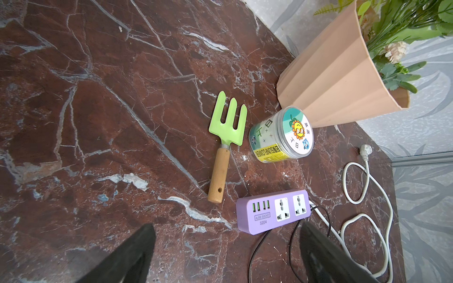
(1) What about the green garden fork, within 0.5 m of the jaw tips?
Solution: Yes
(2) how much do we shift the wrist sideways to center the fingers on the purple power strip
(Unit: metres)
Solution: right: 0.069
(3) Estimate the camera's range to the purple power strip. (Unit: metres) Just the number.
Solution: 0.266
